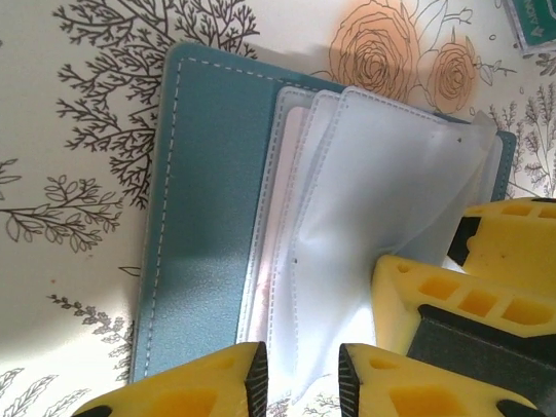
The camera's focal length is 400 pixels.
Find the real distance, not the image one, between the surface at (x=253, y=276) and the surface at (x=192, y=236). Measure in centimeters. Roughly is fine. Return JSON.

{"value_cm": 2}

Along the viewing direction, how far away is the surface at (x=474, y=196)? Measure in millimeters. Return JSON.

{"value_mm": 162}

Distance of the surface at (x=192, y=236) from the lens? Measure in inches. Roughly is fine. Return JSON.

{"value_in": 4}

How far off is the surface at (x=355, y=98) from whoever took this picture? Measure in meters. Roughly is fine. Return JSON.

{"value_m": 0.12}

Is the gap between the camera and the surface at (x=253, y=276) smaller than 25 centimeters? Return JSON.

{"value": true}

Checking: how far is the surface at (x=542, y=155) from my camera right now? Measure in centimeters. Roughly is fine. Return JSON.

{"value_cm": 20}

